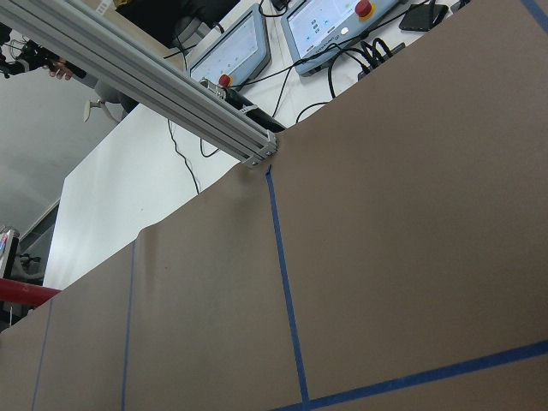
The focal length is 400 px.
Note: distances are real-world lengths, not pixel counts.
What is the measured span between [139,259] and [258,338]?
39.2cm

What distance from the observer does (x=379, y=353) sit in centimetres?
42.0

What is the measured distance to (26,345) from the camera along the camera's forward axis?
1.088 m

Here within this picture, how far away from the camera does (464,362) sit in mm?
364

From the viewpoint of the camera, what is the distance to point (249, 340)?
0.549 m

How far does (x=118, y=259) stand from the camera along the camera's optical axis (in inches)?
35.05

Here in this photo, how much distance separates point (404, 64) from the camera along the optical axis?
0.530m

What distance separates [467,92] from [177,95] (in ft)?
1.171

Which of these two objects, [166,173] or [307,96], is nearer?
[307,96]

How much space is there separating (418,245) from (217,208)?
1.235 feet

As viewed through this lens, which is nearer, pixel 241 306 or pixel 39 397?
pixel 241 306

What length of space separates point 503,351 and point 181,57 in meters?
1.183

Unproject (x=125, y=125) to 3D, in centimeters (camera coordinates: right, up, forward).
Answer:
(-54.2, 28.5, 143.4)

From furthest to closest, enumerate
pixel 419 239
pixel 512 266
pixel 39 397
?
pixel 39 397, pixel 419 239, pixel 512 266

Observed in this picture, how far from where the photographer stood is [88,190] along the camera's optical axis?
57.46 inches

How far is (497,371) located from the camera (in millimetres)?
345

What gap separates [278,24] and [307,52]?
217mm

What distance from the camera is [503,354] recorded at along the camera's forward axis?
345 millimetres

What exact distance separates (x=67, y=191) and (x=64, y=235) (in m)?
0.243

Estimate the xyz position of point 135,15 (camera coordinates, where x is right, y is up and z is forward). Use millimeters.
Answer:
(-507, 686, 1440)

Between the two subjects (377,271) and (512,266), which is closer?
(512,266)

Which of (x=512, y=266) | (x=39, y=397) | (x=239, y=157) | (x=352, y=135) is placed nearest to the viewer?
(x=512, y=266)

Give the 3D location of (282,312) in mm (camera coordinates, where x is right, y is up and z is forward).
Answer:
(11, -144, 526)
